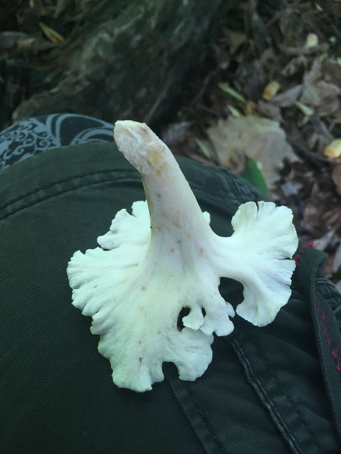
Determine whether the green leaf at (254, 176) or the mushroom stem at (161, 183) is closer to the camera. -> The mushroom stem.
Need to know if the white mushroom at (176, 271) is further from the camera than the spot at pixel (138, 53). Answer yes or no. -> No.
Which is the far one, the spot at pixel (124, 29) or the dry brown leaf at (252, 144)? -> The dry brown leaf at (252, 144).
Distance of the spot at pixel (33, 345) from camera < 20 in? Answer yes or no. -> Yes.
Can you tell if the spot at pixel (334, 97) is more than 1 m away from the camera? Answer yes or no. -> No.
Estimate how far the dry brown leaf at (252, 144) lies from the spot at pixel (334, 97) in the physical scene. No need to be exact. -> 12 cm.
